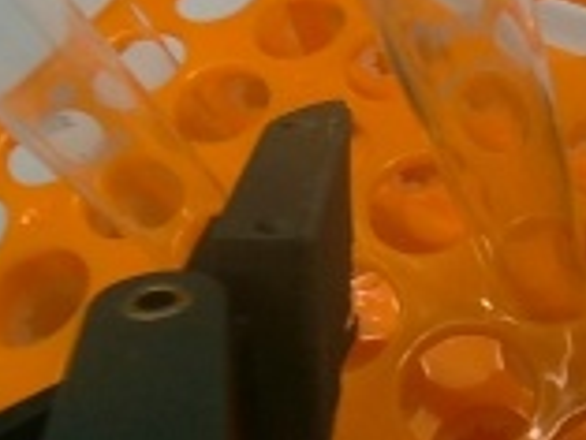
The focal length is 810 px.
The depth at the spot at x=386, y=42 is 73 millimeters.
The spot at x=472, y=68 is at a depth of 72 millimeters.
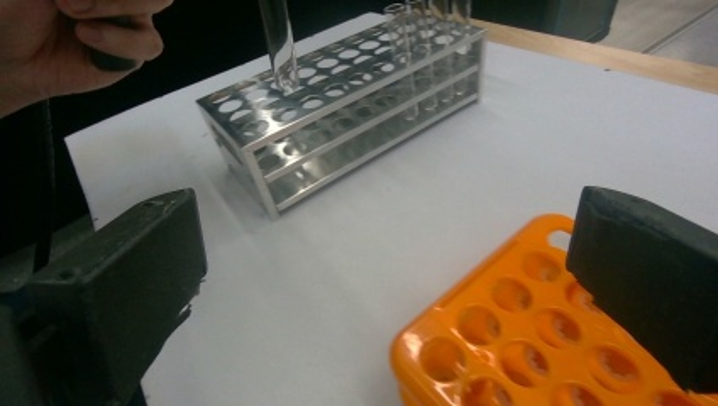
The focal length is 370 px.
The depth at the spot at x=224, y=210 is 313 millimeters.
The spot at x=690, y=318 is at a depth of 61 millimeters.
